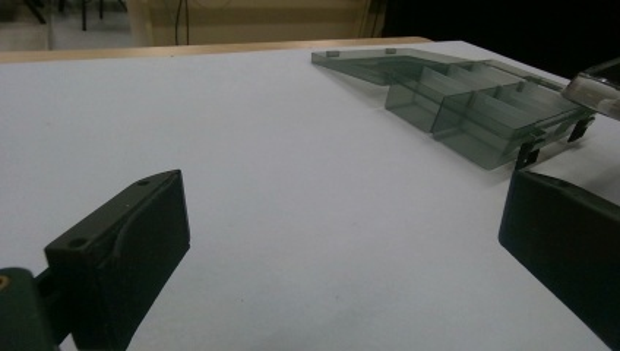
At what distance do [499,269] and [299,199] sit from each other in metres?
0.125

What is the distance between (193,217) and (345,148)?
0.135 m

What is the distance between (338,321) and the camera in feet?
0.471

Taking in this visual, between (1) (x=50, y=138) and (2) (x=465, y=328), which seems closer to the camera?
(2) (x=465, y=328)

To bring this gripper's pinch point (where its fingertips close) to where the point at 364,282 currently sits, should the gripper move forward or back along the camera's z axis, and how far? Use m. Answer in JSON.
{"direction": "forward", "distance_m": 0.050}

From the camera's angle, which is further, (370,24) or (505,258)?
(370,24)

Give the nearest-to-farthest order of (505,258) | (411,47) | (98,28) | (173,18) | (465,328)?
(465,328), (505,258), (411,47), (173,18), (98,28)

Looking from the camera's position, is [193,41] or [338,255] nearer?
[338,255]

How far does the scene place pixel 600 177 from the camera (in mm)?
287

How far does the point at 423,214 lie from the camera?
8.30 inches

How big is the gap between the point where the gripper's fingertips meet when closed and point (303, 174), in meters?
0.116

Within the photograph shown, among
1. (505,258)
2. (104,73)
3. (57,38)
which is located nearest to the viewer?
(505,258)

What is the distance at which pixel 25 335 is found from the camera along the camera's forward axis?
0.043 meters

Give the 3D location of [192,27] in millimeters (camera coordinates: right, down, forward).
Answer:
(-529, -667, 1416)

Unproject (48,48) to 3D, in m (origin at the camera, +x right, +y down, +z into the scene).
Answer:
(-1.711, -0.830, 2.063)

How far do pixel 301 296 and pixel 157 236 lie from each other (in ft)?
0.307

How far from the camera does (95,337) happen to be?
0.200 ft

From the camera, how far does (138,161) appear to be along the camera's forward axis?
0.700ft

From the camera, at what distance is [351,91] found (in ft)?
1.192

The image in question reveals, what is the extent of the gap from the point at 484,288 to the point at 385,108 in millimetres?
214

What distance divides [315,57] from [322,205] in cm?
28.3

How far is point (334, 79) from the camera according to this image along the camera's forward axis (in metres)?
0.387

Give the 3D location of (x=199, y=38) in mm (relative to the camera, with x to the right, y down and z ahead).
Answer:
(-511, -634, 1462)

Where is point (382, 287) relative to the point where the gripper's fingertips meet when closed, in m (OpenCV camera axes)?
(0.027, 0.055, 0.050)

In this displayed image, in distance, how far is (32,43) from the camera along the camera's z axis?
2.120 metres

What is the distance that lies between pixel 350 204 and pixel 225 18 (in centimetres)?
152.3

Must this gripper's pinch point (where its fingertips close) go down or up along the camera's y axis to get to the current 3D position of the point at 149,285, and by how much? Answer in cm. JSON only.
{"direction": "down", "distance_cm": 2.3}
